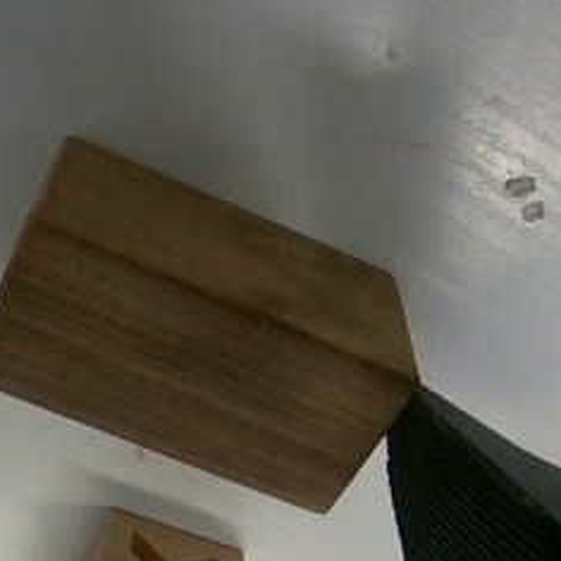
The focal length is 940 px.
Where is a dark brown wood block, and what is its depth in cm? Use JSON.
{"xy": [163, 318], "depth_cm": 12.9}
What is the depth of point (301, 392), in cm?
13.3
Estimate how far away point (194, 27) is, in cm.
13.7
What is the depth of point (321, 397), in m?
0.133
